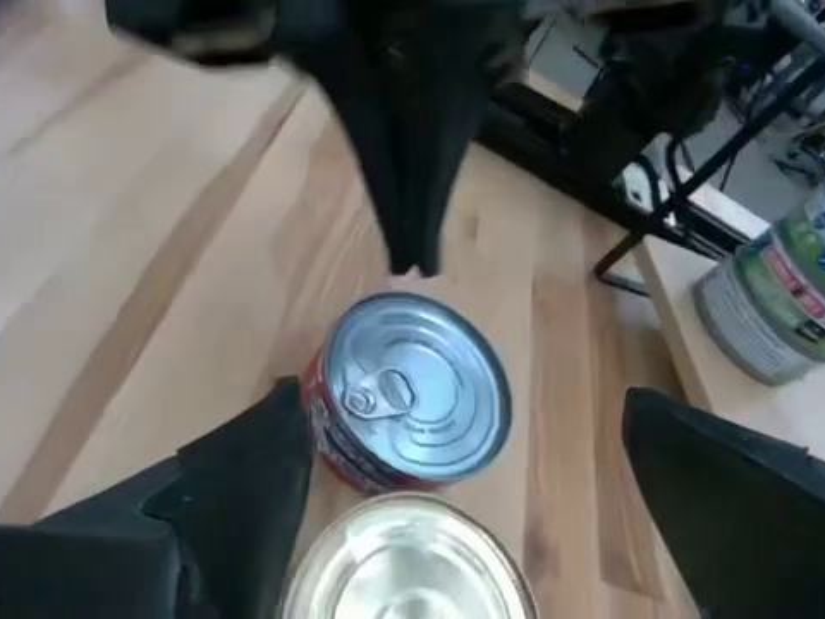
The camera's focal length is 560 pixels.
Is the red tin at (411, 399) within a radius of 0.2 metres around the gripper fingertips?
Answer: yes
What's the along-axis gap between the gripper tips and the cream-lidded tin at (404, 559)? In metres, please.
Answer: The cream-lidded tin at (404, 559): 0.040 metres.
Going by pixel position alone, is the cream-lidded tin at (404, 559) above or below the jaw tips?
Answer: The cream-lidded tin at (404, 559) appears below the jaw tips in the photo.
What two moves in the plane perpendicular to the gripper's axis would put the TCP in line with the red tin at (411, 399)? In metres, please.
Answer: You'd move 0.016 metres to the left and 0.052 metres down.
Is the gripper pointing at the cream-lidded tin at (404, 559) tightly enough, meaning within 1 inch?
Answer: no
